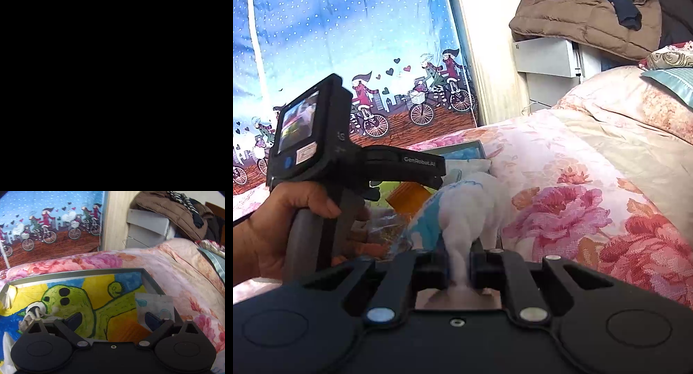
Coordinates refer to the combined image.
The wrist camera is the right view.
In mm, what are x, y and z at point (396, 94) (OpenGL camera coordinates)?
(-272, 384, -1000)

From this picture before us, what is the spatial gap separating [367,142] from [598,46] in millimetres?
942

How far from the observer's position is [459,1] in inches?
34.83

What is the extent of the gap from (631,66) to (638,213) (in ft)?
1.734

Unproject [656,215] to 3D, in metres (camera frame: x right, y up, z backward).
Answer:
(0.197, -0.030, -0.209)

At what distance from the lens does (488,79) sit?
41.62 inches

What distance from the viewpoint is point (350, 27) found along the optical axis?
0.826m

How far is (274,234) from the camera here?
0.613ft

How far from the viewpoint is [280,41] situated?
75.6 centimetres

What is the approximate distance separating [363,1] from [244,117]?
75.4cm

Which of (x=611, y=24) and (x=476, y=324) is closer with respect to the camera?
(x=476, y=324)

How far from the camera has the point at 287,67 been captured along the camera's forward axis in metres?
0.818

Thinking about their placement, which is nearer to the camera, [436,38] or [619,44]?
[619,44]

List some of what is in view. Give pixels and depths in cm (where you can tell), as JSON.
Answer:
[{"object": "white cloth", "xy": [471, 212]}, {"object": "bed", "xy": [617, 193], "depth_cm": 26.0}]

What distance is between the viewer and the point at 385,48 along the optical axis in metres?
0.907

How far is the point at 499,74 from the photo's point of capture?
3.442ft

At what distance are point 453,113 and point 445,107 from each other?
0.152 ft

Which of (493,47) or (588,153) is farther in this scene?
(493,47)
